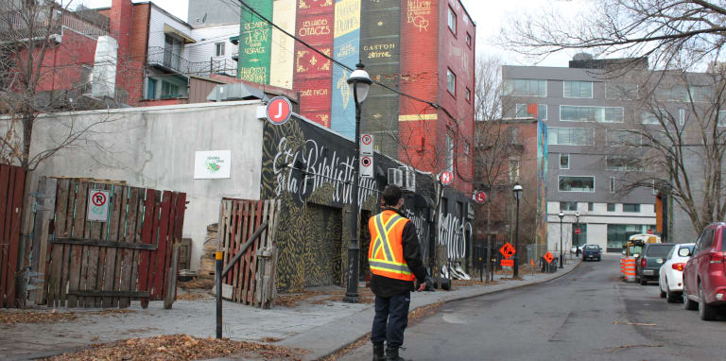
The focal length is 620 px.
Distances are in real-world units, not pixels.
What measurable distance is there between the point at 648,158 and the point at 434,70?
17.4 metres

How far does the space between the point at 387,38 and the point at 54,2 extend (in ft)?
58.5

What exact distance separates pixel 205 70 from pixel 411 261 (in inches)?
1425

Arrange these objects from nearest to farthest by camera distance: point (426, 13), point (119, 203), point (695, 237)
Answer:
point (119, 203) < point (426, 13) < point (695, 237)

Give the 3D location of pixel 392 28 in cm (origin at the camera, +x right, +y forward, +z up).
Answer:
(142, 2944, 725)

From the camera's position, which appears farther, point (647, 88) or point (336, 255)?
point (336, 255)

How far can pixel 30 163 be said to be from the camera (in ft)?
49.3

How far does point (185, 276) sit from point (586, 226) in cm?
7470

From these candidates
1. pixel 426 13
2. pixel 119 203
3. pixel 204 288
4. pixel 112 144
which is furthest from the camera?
pixel 426 13

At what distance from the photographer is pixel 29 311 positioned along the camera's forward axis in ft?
26.5

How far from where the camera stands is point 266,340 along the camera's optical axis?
283 inches

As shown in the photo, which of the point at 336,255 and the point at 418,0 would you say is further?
the point at 418,0

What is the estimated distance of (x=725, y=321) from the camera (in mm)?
10195

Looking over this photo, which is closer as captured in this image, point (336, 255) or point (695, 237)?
point (336, 255)

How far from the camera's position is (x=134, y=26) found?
1416 inches

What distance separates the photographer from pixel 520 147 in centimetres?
4912

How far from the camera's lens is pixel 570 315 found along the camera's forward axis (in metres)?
11.3

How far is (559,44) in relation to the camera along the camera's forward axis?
11.6m

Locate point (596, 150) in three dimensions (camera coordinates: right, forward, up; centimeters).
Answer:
(1653, 4369, 211)

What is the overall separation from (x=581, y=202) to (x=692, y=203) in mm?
45187

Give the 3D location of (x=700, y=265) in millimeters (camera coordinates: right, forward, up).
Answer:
(5800, 10570, -1452)

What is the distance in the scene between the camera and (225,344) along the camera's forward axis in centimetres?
645

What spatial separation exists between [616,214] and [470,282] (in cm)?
6359
